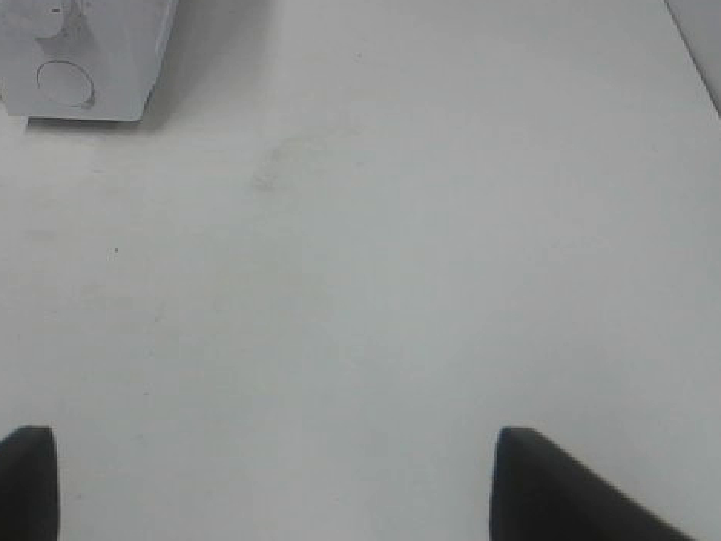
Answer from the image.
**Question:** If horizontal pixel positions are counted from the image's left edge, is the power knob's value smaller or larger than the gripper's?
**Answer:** Smaller.

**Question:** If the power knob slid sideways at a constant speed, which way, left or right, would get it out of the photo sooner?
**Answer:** Left.

